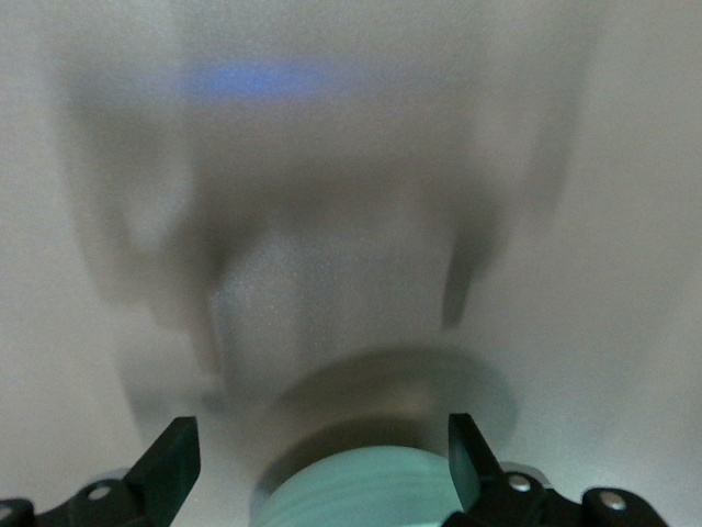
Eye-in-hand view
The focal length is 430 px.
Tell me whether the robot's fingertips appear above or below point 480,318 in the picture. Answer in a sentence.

In the picture, the robot's fingertips are below point 480,318.

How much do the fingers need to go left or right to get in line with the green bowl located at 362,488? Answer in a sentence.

Measured sideways from the fingers, the position of the green bowl located at 362,488 is 0.014 m right.

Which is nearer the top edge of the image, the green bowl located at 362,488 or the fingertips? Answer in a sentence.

The fingertips are closer to the top edge than the green bowl located at 362,488.

